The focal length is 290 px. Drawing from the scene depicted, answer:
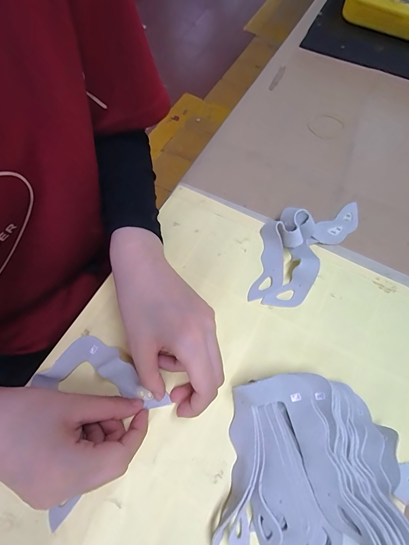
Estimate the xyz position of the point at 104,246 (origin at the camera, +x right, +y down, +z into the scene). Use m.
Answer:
(-0.122, -0.031, 0.349)

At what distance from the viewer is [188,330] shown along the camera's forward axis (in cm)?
21.2

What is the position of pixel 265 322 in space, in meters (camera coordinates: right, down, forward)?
(0.059, 0.049, 0.278)

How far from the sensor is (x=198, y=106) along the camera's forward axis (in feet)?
4.315

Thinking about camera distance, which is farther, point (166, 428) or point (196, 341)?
point (166, 428)

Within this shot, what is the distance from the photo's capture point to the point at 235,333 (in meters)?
0.275

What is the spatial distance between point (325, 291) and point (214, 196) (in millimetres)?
163

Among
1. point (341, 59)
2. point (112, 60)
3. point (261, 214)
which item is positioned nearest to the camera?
point (112, 60)

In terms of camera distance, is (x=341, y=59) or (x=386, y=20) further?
(x=341, y=59)

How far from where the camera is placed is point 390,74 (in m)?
0.405

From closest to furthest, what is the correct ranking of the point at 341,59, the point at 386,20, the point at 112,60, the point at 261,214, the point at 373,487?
the point at 373,487
the point at 112,60
the point at 261,214
the point at 386,20
the point at 341,59

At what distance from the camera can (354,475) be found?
0.203 m

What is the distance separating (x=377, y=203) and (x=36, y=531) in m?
0.440

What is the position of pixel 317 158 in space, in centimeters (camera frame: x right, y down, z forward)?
(14.2, -14.4, 36.1)

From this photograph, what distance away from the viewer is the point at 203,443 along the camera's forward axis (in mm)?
236

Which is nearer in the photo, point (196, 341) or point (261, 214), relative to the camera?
point (196, 341)

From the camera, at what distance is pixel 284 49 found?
1.375ft

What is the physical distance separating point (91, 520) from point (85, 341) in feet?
0.447

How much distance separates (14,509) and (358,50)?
646 mm

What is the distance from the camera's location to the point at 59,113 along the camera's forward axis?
202 millimetres

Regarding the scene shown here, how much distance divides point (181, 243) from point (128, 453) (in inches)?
7.81

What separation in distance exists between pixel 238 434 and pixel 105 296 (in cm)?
17.5

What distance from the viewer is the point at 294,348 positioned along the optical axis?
267mm
